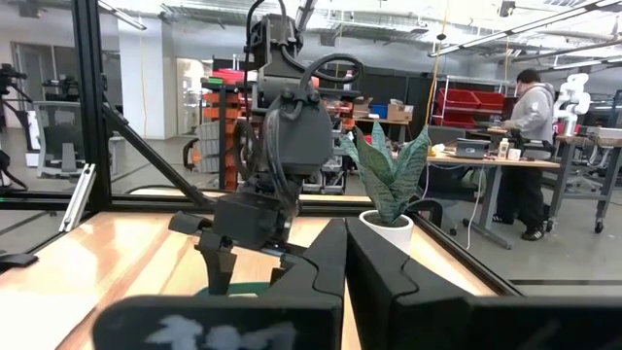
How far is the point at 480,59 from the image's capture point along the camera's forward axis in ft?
16.355

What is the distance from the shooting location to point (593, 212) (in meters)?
3.852

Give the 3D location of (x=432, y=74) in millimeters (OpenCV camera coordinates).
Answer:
(1833, -1549, 4762)

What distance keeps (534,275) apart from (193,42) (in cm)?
530.4

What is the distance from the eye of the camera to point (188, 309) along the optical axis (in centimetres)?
3.5

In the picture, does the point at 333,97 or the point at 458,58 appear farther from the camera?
the point at 458,58

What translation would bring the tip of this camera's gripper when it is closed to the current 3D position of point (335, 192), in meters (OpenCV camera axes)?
(0.171, 0.102, 2.335)

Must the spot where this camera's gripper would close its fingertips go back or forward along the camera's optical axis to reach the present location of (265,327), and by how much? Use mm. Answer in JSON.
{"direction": "back", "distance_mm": 74}

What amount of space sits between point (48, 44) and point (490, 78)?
652.5 cm

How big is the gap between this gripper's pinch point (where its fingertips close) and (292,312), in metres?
0.076

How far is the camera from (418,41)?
16.005ft

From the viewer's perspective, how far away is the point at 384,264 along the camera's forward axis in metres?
0.070

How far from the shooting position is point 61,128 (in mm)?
2767

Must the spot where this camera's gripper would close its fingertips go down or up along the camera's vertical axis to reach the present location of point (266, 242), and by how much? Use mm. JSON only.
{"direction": "down", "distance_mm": 49}

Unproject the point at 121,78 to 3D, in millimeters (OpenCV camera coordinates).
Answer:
(-3063, -1578, 5021)

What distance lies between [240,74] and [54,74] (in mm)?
3488

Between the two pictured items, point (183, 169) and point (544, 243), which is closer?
point (544, 243)

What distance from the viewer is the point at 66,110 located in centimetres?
289.1

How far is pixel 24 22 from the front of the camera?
4197 millimetres

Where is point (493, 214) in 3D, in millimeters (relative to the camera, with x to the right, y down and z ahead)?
(1739, 365, 3008)

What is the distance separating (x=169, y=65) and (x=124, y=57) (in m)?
0.687

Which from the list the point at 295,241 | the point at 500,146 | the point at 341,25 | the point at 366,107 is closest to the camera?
the point at 295,241

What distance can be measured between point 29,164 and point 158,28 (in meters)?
2.855

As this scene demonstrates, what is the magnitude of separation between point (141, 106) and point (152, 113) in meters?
0.196

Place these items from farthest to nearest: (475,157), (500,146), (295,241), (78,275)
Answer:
(500,146)
(475,157)
(295,241)
(78,275)

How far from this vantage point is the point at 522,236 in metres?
2.948

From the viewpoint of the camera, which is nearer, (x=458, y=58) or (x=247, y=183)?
(x=247, y=183)
